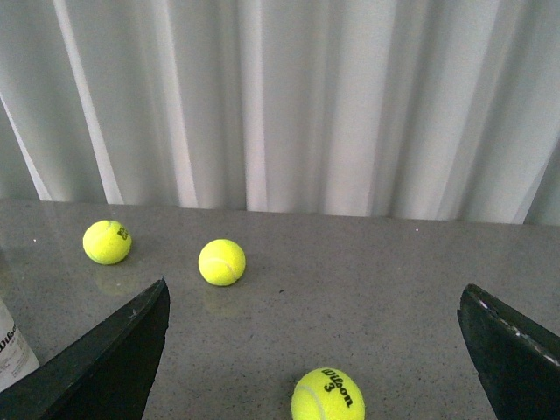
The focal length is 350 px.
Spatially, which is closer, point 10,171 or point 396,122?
point 396,122

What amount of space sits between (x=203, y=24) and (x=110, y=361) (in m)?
0.586

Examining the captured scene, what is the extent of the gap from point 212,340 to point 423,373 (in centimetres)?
25.1

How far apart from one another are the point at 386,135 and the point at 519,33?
0.817 ft

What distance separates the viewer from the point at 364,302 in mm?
490

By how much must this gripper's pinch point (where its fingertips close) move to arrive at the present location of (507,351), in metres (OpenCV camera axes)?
(0.045, 0.009, -0.020)

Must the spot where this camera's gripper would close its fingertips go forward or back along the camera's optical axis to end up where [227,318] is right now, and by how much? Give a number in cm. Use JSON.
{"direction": "forward", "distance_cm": 36.2}

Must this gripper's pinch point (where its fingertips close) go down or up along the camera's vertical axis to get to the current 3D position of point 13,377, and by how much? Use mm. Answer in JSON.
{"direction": "down", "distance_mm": 126}

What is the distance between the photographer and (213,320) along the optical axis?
45.9 centimetres

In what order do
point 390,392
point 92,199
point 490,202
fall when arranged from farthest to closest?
point 92,199
point 490,202
point 390,392

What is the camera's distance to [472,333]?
93mm

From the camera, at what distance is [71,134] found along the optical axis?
676mm

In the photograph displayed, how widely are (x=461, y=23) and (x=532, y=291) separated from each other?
1.390 ft

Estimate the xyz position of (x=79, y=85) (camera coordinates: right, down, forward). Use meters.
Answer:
(-0.341, -0.219, 0.586)

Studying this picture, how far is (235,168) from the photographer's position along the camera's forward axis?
68.9cm

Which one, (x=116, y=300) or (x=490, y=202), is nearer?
(x=116, y=300)

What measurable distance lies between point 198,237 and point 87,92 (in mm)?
311

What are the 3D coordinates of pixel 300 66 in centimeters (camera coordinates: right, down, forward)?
(3.4, -24.7, 57.8)

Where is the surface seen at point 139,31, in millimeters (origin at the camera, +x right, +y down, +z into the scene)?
(-232, -300, 569)

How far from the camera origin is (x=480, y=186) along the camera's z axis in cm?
69.5

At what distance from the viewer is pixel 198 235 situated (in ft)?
2.065

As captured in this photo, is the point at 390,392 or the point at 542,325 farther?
the point at 542,325

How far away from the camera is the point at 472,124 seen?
610 millimetres

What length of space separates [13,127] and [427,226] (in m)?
0.799

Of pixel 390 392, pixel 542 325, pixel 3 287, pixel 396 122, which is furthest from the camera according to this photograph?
pixel 396 122

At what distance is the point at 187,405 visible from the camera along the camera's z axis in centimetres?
36.0

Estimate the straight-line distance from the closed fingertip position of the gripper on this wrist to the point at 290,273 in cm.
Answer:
44.7
